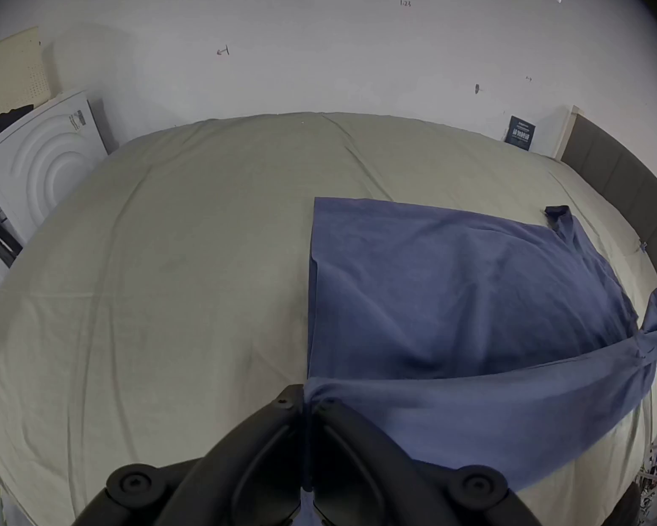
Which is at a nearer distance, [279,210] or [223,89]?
[279,210]

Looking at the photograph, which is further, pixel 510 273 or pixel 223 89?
pixel 223 89

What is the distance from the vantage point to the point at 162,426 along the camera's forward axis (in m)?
0.134

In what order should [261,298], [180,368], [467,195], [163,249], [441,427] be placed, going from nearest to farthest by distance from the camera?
[441,427], [180,368], [261,298], [163,249], [467,195]

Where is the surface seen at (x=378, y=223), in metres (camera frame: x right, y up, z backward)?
(0.061, 0.049, -0.287)

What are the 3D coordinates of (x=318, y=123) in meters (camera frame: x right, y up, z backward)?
(-0.022, 0.397, -0.613)

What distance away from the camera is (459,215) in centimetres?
31.2

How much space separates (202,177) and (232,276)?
26.4 centimetres

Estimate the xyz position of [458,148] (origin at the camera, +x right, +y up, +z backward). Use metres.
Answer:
(0.363, 0.319, -0.563)

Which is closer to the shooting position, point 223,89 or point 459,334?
point 459,334

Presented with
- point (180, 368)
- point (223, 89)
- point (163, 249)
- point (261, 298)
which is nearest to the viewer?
point (180, 368)

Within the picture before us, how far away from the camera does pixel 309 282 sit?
233mm

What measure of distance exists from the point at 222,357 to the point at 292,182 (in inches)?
11.03

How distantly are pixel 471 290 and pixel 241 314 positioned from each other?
22.8cm

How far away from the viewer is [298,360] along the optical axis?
18.5cm

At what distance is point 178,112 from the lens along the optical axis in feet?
2.472

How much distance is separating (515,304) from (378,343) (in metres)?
0.165

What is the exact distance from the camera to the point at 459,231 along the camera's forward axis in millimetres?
280

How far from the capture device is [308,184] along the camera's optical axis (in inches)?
14.17

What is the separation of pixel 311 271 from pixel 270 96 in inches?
33.73

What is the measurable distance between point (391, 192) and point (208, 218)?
27.1 cm

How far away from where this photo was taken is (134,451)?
11.2 cm

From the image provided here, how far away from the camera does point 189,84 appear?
68.0 centimetres
